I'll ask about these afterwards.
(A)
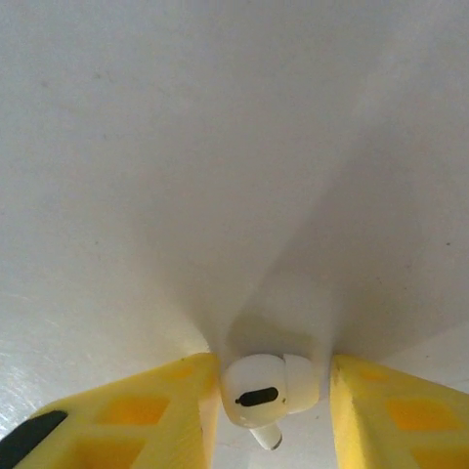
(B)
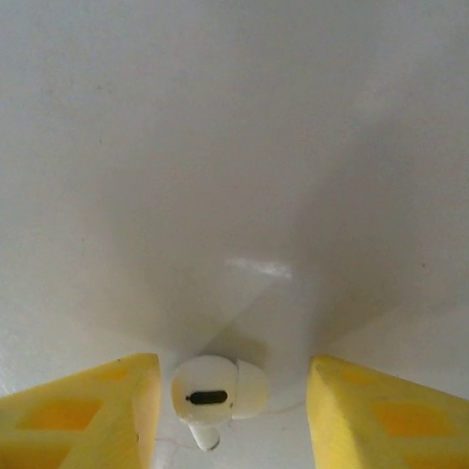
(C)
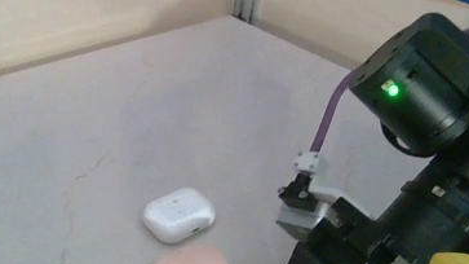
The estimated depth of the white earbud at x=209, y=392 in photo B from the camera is 3.5 inches.
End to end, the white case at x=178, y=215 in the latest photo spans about 2.3 inches.
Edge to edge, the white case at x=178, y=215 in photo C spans 1.6 inches.
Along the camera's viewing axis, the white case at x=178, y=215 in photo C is 16.8 inches out.
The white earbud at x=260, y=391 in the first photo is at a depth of 3.3 inches.
